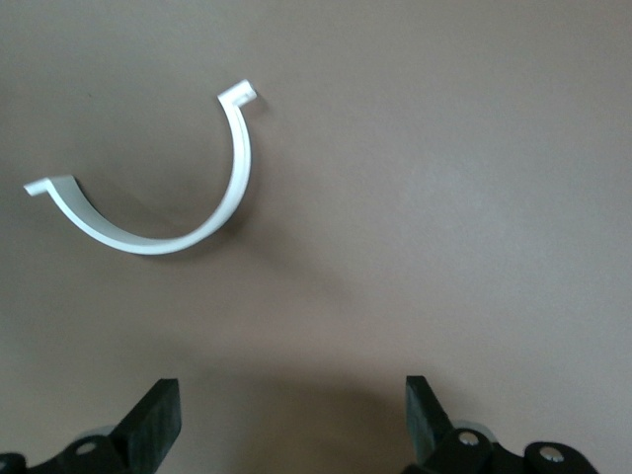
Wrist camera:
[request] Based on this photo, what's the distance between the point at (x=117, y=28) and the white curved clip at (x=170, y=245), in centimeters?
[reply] roughly 17.1 centimeters
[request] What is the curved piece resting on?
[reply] a plain beige-grey surface
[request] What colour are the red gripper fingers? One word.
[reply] Black
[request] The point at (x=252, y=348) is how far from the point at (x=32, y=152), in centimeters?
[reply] roughly 24.4 centimeters
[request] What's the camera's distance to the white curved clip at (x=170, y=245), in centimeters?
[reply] roughly 30.0 centimeters
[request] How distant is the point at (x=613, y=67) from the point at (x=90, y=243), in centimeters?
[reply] roughly 44.1 centimeters
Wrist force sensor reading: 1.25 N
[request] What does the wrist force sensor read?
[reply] 1.25 N
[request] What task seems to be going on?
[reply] picking up the white curved piece
